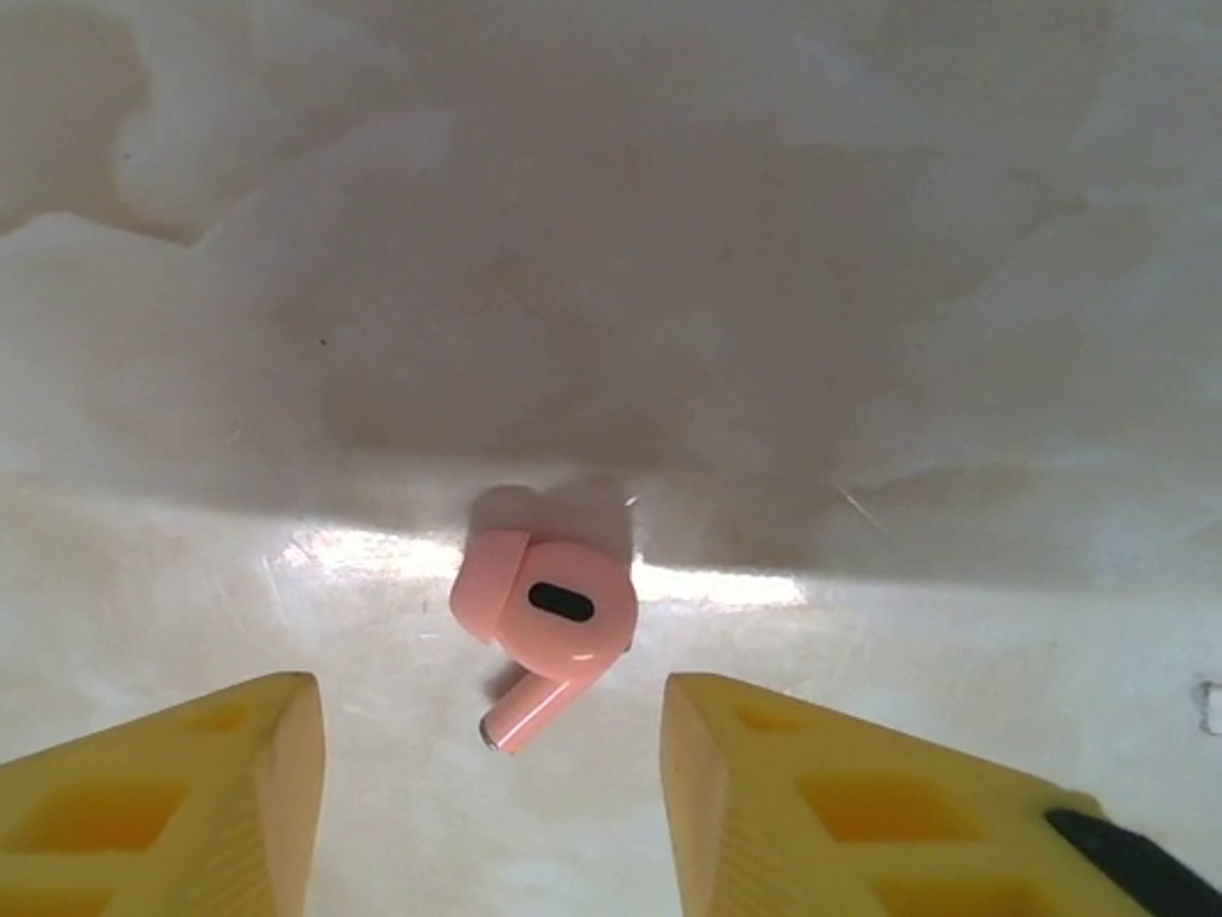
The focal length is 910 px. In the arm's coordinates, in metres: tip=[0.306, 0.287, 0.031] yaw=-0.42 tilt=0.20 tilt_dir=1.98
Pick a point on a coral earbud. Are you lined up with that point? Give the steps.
Coral earbud: at (557, 600)
Going straight down, the gripper lands at: (505, 656)
Gap right in the image ≈ 0.005 m
Gap up in the image ≈ 0.006 m
Image right, in the arm's axes = (cos(yaw), sin(yaw)) = (cos(-0.42), sin(-0.42)) = (0.913, -0.408)
Image up, in the arm's axes = (-sin(yaw), cos(yaw)) = (0.408, 0.913)
Move = gap right × image right + gap up × image up = 0.005 × (0.913, -0.408) + 0.006 × (0.408, 0.913) = (0.007, 0.003) m
Goal = tip + move = (0.306, 0.287) + (0.007, 0.003) = (0.313, 0.290) m
Distance to move = √(0.007² + 0.003²) = 0.008 m
Lined up (within 0.02 m)? 0.008 < 0.02, so yes
